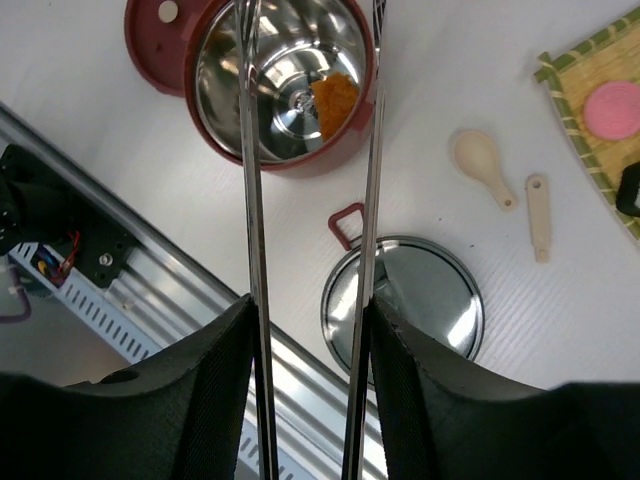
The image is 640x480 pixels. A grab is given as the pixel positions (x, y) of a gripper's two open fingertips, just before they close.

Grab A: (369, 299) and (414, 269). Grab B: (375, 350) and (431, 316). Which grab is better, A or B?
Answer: A

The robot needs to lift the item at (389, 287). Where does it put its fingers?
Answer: [[370, 286], [404, 273]]

